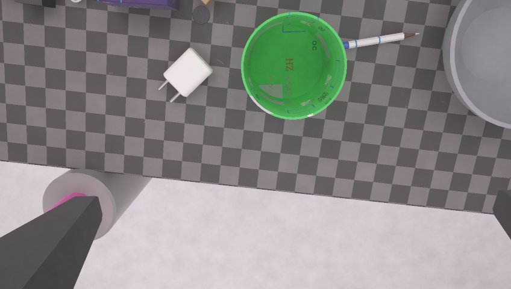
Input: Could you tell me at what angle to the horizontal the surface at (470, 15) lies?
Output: 41°
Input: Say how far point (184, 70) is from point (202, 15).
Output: 6.4 cm
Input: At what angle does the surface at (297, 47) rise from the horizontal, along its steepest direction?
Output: 0°
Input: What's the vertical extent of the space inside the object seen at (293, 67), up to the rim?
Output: 9.9 cm
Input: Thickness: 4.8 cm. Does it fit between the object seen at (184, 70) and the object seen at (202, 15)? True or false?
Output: false
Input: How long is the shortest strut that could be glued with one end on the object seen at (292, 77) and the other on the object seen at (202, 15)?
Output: 5.7 cm
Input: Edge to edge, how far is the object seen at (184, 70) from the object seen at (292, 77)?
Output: 4.1 cm
